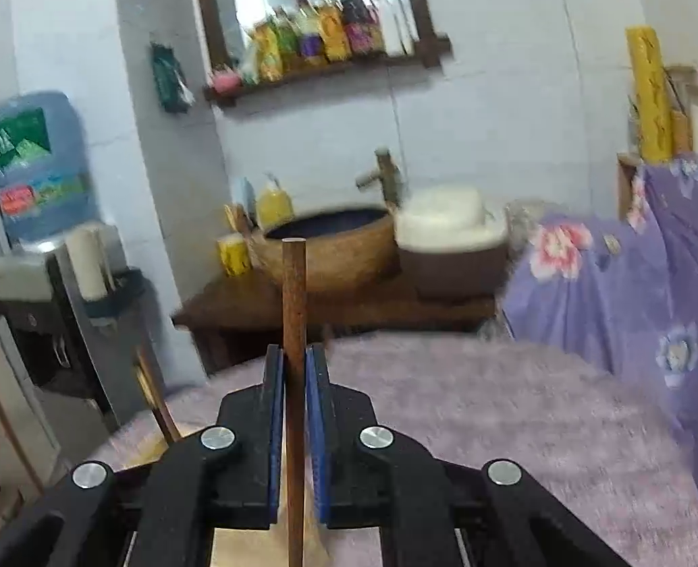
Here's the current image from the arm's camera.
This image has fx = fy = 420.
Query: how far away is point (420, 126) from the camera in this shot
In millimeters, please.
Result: around 1146 mm
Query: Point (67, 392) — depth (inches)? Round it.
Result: around 37 in
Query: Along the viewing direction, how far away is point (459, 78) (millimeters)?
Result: around 1066 mm
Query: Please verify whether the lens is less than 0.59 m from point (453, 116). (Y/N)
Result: N
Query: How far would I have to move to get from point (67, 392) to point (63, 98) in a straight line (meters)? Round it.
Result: around 0.82 m
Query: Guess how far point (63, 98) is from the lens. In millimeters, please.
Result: around 821 mm
